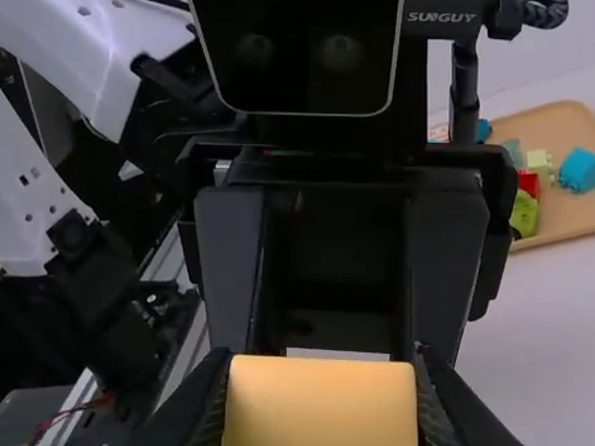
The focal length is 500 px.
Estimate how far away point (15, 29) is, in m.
0.24
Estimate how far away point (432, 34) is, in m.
0.11
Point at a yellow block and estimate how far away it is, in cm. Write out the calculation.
Pixel: (310, 423)
Endpoints: (225, 421), (416, 421)
Span in the image = 416 - 225 = 191 px
True span ≈ 3.1 cm
Depth = focal length * true span / span in the image = 500 * 3.1 / 191 = 8.1 cm
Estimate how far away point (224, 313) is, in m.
0.11
